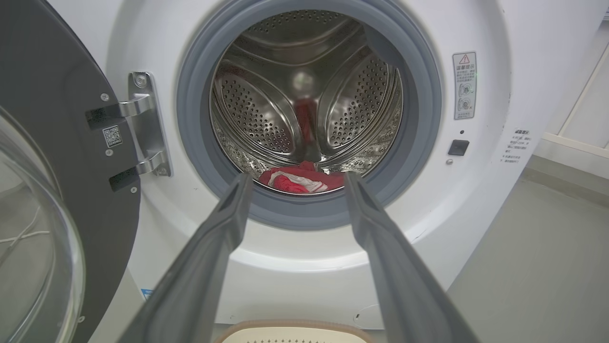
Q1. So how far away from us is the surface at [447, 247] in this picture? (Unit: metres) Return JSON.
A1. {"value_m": 0.389}

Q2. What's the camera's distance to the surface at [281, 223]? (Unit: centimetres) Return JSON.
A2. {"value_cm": 38.8}

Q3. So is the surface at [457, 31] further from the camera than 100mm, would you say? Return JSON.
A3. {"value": true}

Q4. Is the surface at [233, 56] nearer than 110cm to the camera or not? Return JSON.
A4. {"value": true}

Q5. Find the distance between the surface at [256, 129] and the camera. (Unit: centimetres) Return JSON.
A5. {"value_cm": 71.7}

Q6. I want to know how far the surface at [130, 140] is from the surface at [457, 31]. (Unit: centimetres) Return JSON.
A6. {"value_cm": 38.6}

